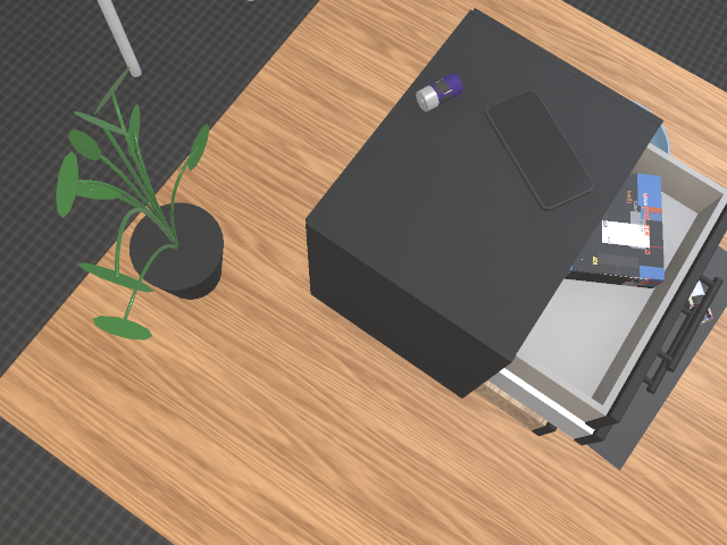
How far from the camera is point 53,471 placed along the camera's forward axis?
151.5 cm

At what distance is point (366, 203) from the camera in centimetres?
78.8

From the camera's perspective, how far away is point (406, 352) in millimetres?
983

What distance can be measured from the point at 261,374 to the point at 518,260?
423mm

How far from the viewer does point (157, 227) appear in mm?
946

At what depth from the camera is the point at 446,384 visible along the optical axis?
0.992 m

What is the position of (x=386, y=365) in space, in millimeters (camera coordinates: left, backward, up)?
(-34, -1018, -135)

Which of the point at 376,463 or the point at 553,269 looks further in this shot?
the point at 376,463

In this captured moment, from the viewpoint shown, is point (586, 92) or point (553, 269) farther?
point (586, 92)

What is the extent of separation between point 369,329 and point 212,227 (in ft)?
0.863

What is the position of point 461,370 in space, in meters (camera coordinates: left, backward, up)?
(-0.125, -0.885, -0.125)

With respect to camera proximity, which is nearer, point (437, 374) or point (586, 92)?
point (586, 92)

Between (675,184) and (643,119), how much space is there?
0.102 metres

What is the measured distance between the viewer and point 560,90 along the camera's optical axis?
0.847 m

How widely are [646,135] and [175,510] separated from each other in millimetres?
773

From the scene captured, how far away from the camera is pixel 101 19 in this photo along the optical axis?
1875 millimetres

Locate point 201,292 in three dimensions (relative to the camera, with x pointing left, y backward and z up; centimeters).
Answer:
(23.1, -99.5, -2.8)

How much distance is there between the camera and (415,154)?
2.658ft

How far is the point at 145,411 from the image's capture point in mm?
980

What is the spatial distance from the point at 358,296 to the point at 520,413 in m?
0.280

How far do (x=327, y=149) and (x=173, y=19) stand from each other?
1015 millimetres

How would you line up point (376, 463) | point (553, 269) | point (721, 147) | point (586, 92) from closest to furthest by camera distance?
point (553, 269) → point (586, 92) → point (376, 463) → point (721, 147)

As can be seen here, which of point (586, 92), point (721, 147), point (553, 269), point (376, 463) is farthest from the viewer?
point (721, 147)
